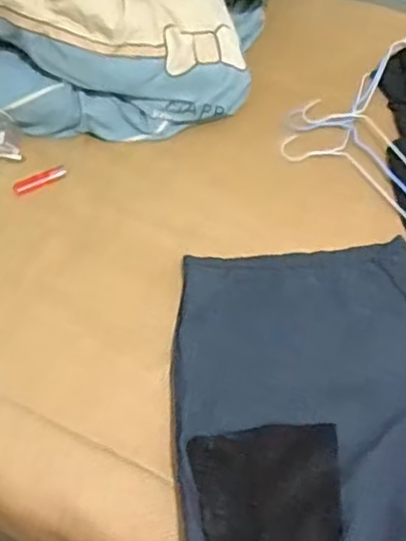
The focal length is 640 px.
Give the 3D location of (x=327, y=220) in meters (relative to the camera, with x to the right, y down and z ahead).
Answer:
(0.177, -0.070, 0.912)

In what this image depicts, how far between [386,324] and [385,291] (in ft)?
0.174

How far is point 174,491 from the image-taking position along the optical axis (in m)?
0.675

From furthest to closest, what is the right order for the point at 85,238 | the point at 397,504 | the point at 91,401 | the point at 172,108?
1. the point at 172,108
2. the point at 85,238
3. the point at 91,401
4. the point at 397,504

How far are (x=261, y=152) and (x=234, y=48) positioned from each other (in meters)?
0.179

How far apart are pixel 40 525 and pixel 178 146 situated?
1.941 feet

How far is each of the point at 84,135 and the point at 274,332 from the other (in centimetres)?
46.4

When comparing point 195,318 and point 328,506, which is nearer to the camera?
point 328,506

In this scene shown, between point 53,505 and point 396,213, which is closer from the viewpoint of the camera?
point 53,505

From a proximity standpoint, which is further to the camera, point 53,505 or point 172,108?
point 172,108

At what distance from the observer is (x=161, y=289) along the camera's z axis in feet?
2.786

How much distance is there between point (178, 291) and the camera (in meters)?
0.845

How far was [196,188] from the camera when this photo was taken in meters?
0.954

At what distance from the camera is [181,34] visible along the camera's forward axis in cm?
100.9

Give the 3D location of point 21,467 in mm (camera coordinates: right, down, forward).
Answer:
(-203, 221, 707)

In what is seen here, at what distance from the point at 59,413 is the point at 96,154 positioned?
1.447 ft

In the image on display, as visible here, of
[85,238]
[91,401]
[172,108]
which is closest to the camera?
[91,401]

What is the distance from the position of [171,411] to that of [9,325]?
0.237 metres

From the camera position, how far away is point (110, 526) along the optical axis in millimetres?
664

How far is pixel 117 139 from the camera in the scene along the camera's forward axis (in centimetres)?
103.3

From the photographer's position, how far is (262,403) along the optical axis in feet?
2.450

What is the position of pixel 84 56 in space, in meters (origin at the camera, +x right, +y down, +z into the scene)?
(-0.178, -0.322, 0.986)

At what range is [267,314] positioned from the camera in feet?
2.691
